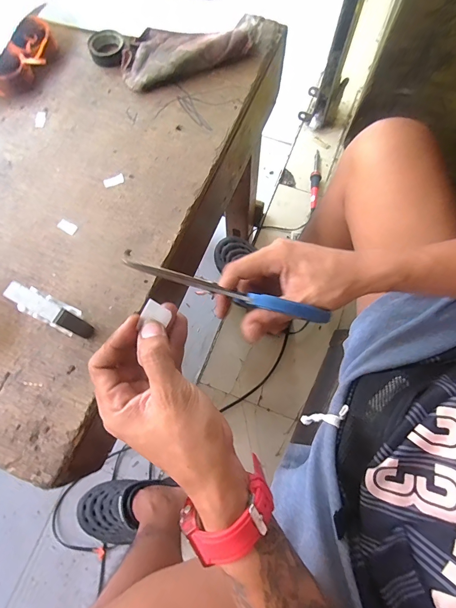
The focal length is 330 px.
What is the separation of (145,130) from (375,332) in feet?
1.288

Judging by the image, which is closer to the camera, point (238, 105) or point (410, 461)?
point (410, 461)

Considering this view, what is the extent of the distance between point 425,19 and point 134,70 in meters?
0.350

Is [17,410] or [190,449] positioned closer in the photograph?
[190,449]

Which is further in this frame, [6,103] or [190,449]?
[6,103]

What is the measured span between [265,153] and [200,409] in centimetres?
113.1

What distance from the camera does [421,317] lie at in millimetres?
396

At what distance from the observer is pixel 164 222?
363 mm

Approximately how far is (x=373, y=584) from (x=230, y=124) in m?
0.514

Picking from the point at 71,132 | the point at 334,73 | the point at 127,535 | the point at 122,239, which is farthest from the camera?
the point at 334,73

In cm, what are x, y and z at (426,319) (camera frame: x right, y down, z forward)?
(23.9, 1.8, 39.4)

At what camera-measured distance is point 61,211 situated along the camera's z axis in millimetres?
368

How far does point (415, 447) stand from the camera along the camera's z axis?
0.295 meters

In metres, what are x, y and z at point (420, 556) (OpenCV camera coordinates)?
(0.153, 0.201, 0.261)

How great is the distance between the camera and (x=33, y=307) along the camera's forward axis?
27.2 centimetres

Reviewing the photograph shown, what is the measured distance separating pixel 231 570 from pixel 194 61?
20.76 inches

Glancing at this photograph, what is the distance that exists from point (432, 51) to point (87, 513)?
945 mm

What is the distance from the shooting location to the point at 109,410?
0.231 metres

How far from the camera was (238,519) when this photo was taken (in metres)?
0.224

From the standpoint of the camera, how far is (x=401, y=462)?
0.987 feet

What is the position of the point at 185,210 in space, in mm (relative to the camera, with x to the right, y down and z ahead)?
(-47, -105, 368)

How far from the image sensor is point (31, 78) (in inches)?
17.00

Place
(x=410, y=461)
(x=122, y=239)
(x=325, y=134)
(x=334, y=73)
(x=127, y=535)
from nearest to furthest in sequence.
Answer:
(x=410, y=461), (x=122, y=239), (x=127, y=535), (x=334, y=73), (x=325, y=134)
